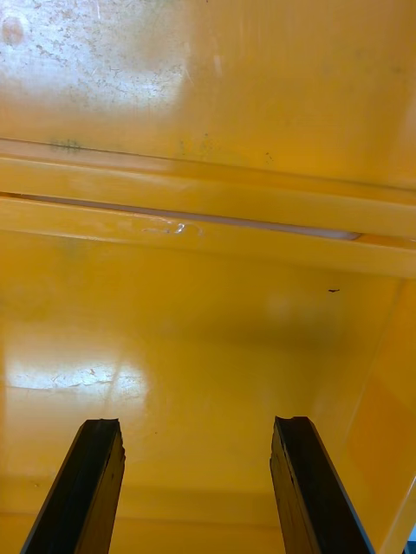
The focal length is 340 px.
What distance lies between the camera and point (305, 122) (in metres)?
0.20

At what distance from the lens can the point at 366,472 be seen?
25.1 cm

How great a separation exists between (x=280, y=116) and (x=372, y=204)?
8.2 centimetres

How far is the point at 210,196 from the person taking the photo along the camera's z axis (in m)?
0.15

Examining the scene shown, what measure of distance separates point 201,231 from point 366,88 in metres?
0.14

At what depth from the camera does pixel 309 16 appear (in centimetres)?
18.0

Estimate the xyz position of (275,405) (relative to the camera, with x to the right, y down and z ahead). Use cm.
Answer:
(5.9, 10.7, 26.5)

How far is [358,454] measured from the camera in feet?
0.86

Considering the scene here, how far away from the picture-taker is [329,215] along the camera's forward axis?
15.0 cm

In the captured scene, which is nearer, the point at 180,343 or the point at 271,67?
the point at 271,67

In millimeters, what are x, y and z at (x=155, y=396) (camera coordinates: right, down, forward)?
(-34, 98, 258)

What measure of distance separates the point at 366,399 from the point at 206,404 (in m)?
0.12

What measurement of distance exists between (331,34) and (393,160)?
0.08 metres

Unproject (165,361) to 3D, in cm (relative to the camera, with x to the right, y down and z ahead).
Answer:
(-2.5, 6.8, 24.8)

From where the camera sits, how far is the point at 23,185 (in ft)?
0.47

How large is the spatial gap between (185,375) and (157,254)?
0.10 metres

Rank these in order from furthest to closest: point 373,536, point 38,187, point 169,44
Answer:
point 373,536
point 169,44
point 38,187

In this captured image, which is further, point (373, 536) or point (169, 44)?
point (373, 536)

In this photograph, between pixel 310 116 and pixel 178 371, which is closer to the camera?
pixel 310 116

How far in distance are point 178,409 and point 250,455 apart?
7.7 cm

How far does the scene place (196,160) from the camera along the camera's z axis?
203mm

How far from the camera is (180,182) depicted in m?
0.14

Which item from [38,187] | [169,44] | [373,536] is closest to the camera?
[38,187]
